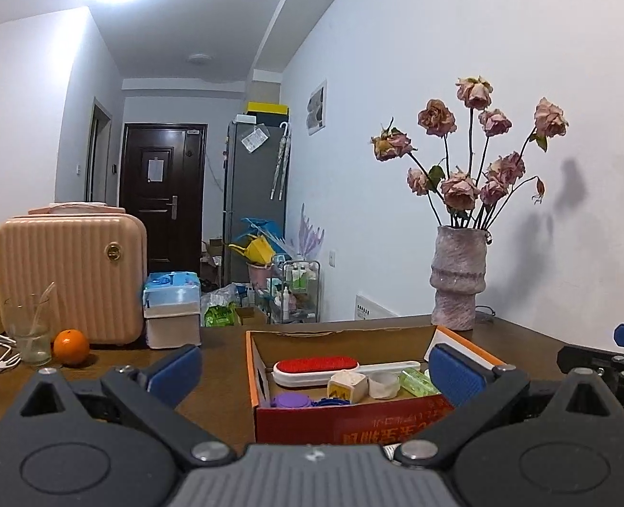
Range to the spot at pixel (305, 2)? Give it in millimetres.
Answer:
2194 millimetres.
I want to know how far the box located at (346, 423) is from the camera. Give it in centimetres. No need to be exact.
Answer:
33 centimetres.
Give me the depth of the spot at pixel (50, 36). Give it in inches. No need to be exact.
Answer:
77 inches.
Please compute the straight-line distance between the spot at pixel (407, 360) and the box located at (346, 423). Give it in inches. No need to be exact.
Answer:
11 inches.
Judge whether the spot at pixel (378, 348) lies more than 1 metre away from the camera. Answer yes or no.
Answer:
No.
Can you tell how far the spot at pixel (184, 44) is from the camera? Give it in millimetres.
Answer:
3136 millimetres.
